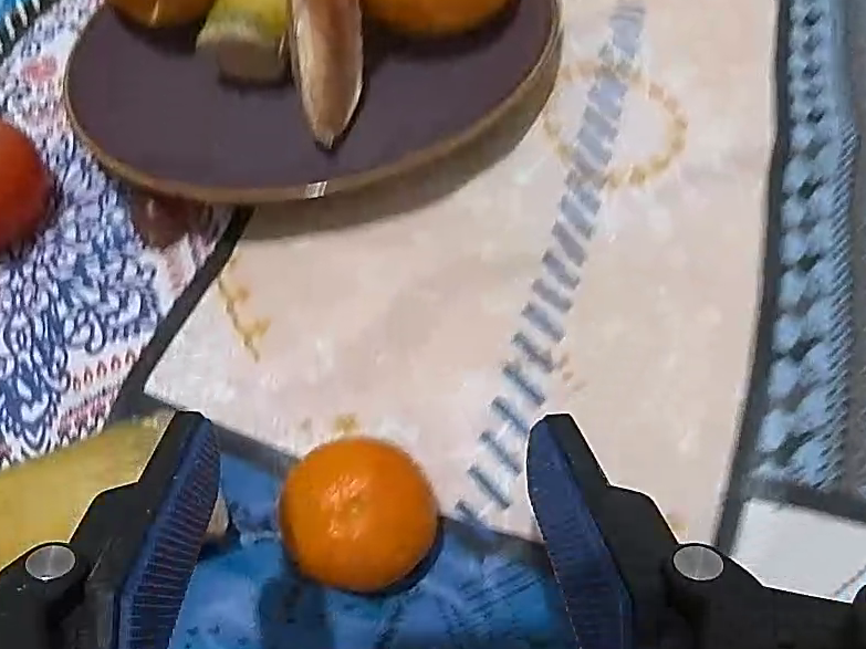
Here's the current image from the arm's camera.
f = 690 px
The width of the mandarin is 1.5 in.
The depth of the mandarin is 5.7 in.
